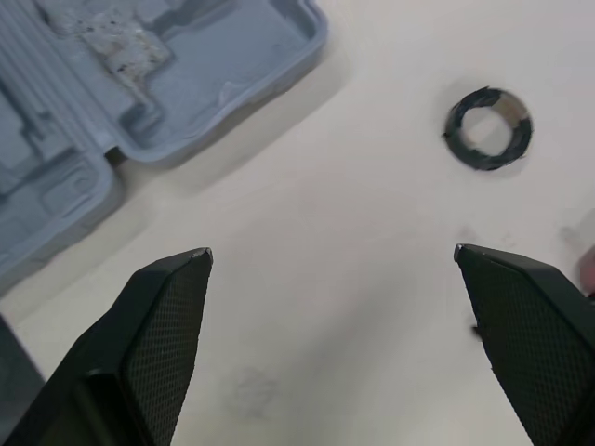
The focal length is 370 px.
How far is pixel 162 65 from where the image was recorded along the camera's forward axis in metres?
0.19

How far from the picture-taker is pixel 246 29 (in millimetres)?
199

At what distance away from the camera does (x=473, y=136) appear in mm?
202

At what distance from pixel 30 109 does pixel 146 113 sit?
0.180ft

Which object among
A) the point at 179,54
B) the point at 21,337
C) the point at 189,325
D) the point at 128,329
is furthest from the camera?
the point at 179,54

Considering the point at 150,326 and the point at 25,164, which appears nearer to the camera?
the point at 150,326

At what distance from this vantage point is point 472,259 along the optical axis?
95mm

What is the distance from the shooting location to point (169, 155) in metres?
0.17

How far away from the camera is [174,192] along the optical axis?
7.32 inches

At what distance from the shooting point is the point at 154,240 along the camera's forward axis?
0.18m

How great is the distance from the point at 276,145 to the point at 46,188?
0.11m

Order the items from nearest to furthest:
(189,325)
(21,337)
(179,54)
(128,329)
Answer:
(128,329)
(189,325)
(21,337)
(179,54)

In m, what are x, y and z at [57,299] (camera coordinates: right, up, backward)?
(-0.115, -0.037, -0.172)

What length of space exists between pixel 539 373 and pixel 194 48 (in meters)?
0.20

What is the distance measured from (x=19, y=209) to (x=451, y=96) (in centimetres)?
23.2

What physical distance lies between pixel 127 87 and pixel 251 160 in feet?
0.24

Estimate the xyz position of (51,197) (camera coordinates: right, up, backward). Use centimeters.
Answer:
(-11.9, 1.2, -17.3)

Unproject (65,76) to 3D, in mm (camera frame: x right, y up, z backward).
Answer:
(-116, 73, -180)

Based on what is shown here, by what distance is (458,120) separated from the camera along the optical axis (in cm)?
19.7

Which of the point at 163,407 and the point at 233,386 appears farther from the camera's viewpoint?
the point at 233,386

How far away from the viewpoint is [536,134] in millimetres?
203

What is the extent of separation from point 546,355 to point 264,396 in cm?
13.3

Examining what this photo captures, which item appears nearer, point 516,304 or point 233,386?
point 516,304
